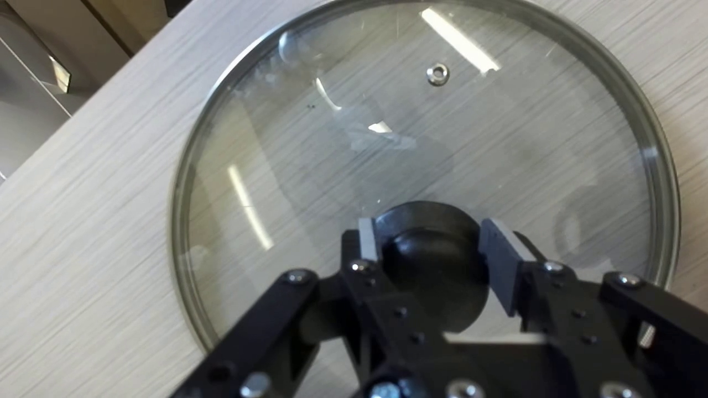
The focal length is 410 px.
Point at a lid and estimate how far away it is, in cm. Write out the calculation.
Location: (396, 103)
Opposite edges: (174, 188), (656, 121)
Size in pixels = √((656 − 174)² + (188 − 121)²) = 487 px
True size ≈ 23.8 cm
Depth = focal length × true size / size in pixels = 410 × 23.8 / 487 = 20.0 cm
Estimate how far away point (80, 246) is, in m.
0.226
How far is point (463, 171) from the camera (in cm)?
20.7
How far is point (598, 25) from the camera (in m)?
0.191
